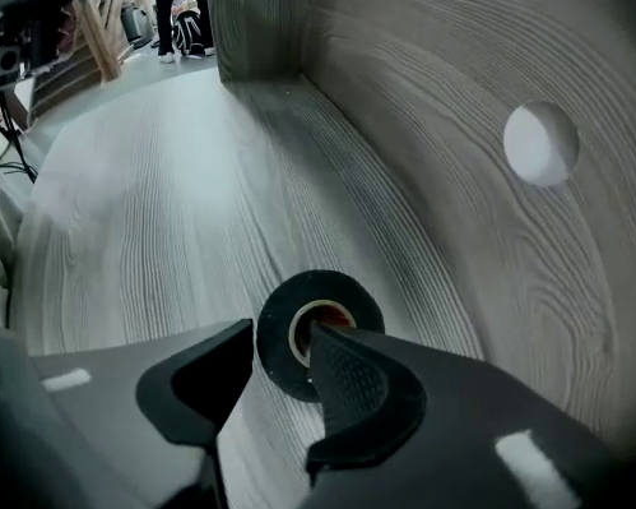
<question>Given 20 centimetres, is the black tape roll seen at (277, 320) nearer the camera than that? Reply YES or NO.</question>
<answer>YES</answer>
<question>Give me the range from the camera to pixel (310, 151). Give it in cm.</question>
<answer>16.5 centimetres.</answer>
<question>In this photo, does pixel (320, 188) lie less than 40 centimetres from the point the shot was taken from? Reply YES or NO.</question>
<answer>YES</answer>
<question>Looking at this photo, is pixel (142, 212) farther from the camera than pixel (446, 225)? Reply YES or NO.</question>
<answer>NO</answer>
